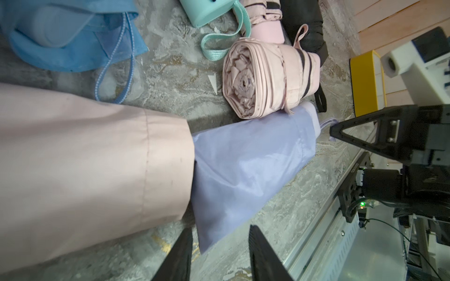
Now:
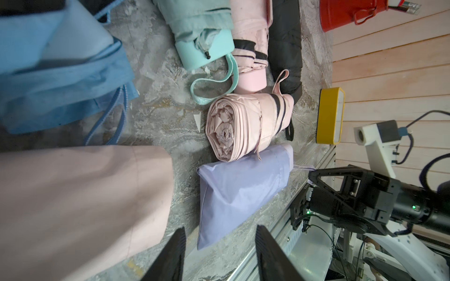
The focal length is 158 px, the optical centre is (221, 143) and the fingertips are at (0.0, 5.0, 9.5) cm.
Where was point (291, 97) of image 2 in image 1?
[316, 54]
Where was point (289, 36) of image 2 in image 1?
out of view
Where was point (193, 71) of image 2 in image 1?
[201, 30]
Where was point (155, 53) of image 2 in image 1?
[161, 11]
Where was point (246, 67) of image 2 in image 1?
[258, 17]
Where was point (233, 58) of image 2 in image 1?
[241, 6]
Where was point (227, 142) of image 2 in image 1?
[247, 92]
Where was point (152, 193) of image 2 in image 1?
[167, 148]
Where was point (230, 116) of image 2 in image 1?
[246, 61]
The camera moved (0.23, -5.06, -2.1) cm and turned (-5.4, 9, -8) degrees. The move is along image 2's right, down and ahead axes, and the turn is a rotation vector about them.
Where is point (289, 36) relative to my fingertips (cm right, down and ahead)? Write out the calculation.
Same point in image 1: out of view, so can't triangulate
Estimated depth ≈ 21.5 cm
Right of the camera ≈ 9.3 cm
Down from the camera ≈ -13.7 cm
Offset = (right, down, depth) − fingertips = (9.3, -13.7, 21.5) − (0.0, 5.0, 9.5) = (9.3, -18.7, 12.0) cm
If I closed now, would that point be between the fingertips? no
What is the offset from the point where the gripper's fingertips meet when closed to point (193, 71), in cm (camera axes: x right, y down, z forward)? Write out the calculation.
Same point in image 1: (201, 30)
Lens distortion: small
Corrected for the turn = (201, 30) rotated by (5.4, -9, 8) degrees = (192, -1)
Parallax in y = -1 − 71 = -72 px
Pixels from centre = -1 − 143 = -144 px
Depth = (focal length × move down − pixels from centre × move ahead) / parallax = (158 × (-5.06) − (-144) × (-2.1)) / (-72) = (-799.48 − 302.4) / (-72) = -1101.88 / (-72) = 15.3 cm
Right of the camera ≈ -2.7 cm
Down from the camera ≈ -6.5 cm
Offset = (right, down, depth) − fingertips = (-2.7, -6.5, 15.3) − (0.0, 5.0, 9.5) = (-2.7, -11.5, 5.8) cm
If I closed now, would that point be between the fingertips? no
